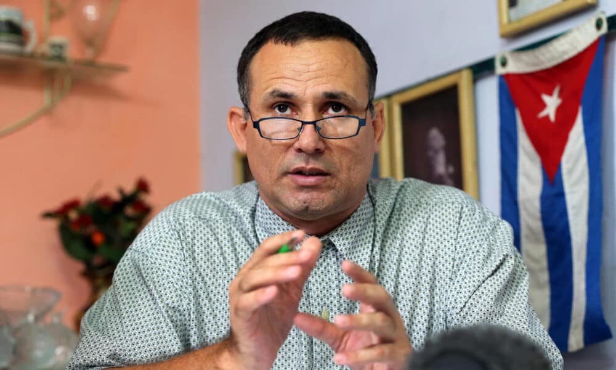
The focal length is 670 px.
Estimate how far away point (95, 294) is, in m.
2.66
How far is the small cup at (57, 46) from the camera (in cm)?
278.5
